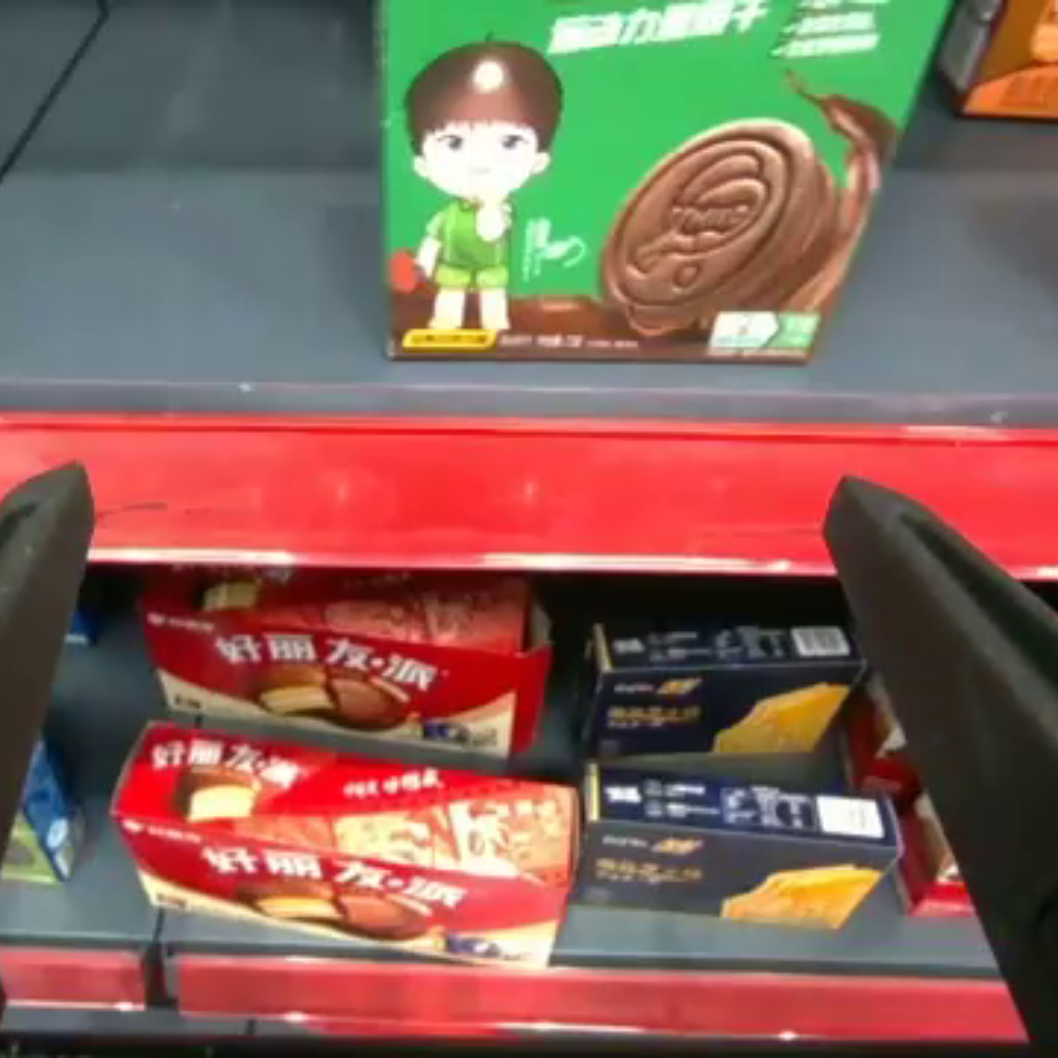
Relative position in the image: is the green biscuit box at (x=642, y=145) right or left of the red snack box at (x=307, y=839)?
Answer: right
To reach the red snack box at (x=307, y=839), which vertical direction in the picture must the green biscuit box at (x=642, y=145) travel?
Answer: down
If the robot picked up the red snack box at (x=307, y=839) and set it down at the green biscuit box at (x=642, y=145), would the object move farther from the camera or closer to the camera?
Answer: closer
